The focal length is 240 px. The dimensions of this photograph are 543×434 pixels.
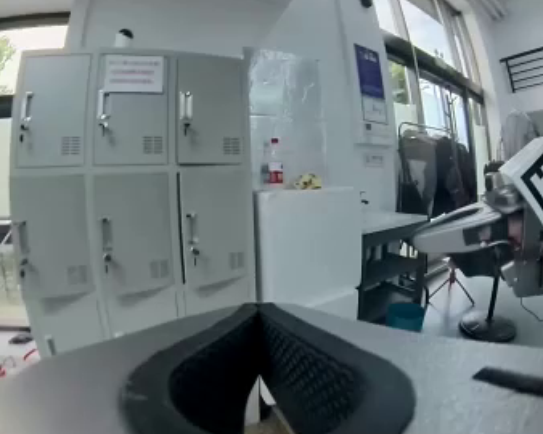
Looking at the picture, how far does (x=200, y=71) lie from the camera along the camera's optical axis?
80.9 cm

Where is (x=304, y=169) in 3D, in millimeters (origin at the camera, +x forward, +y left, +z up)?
(1138, -159, 224)

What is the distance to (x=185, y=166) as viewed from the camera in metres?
0.835

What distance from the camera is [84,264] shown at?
0.684 m

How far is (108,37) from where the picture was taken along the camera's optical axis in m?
0.970

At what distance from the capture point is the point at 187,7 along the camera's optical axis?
44.40 inches

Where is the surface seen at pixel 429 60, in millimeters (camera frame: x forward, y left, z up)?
(2618, -2222, 2070)

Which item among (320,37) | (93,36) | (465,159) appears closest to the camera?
(93,36)

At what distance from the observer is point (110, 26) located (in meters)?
0.961

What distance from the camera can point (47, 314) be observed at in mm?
666

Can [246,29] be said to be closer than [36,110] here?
No

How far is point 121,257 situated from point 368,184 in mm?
1729

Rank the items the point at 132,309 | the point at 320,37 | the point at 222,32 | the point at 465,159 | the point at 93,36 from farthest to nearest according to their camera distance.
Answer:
the point at 465,159 > the point at 320,37 > the point at 222,32 > the point at 93,36 > the point at 132,309

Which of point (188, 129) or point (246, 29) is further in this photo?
point (246, 29)

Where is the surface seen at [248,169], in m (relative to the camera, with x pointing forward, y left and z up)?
(0.940, 0.091, 0.187)

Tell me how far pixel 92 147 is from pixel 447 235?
3.142 ft

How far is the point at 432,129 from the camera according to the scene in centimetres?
262.2

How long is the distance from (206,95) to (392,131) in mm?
1708

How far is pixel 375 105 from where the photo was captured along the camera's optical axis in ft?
5.913

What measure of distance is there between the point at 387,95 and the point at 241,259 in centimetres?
190.3

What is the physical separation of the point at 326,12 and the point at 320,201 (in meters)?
1.705

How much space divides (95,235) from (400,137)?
2.250m

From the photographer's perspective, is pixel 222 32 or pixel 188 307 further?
pixel 222 32
